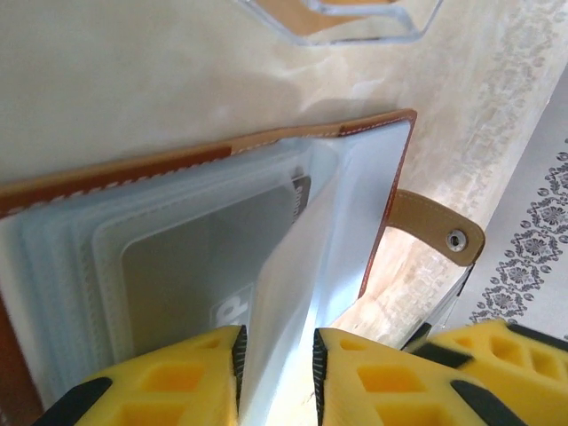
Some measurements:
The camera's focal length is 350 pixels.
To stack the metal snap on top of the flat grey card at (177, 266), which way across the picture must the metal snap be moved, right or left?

Left.

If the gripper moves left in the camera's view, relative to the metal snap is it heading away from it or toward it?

Away from it.

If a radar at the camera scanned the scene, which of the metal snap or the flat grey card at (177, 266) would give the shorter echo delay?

The flat grey card.

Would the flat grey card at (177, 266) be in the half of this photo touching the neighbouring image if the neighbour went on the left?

Yes.

